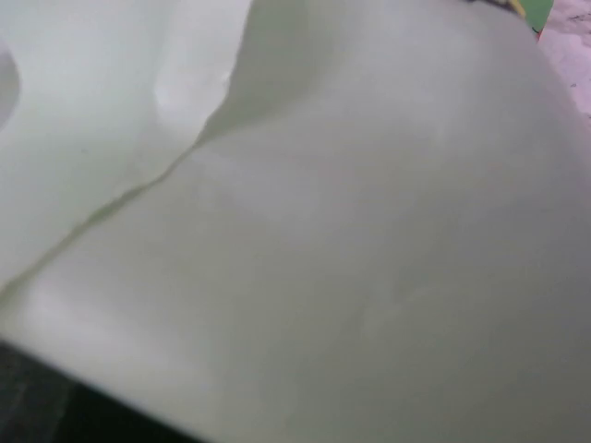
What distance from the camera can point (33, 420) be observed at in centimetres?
2.9

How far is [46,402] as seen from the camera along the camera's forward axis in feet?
0.100
